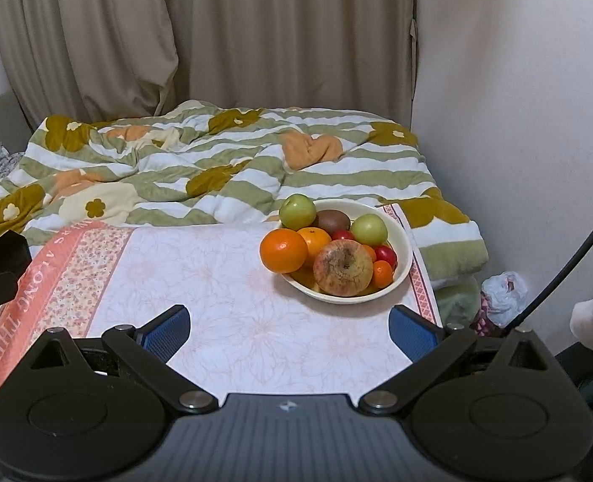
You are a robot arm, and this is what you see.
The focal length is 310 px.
depth reading for the point at (140,137): 1.09 m
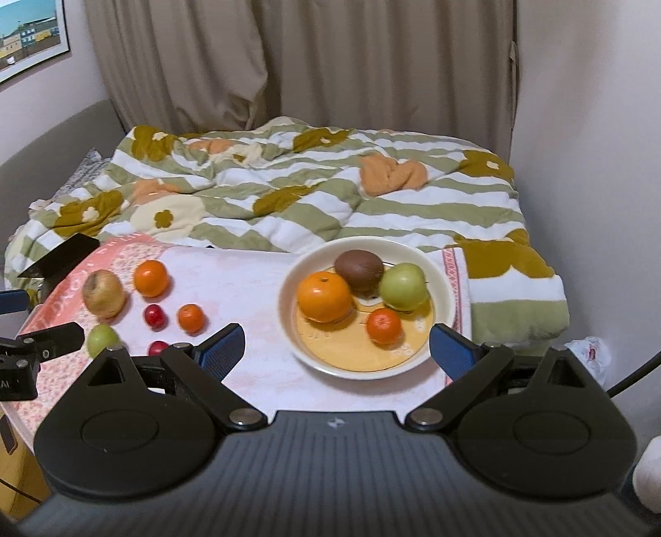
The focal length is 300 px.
depth reading for the point at (512,226): 0.68 m
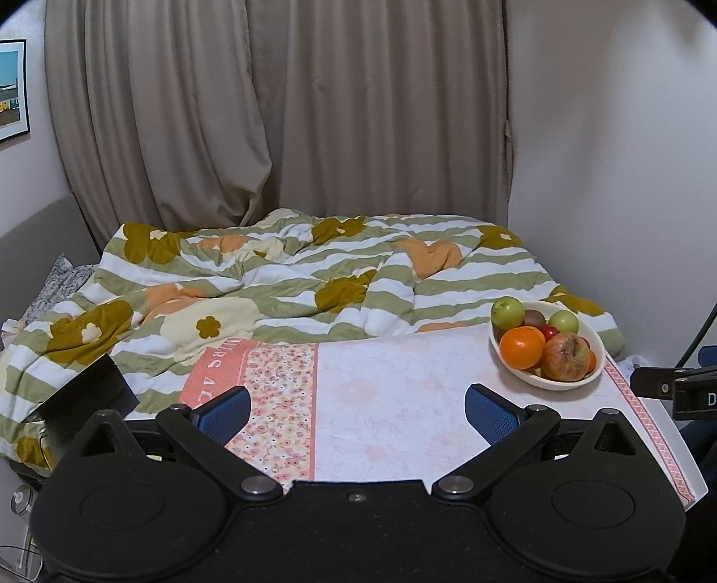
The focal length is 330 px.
depth reading for the point at (316,569): 0.04 m
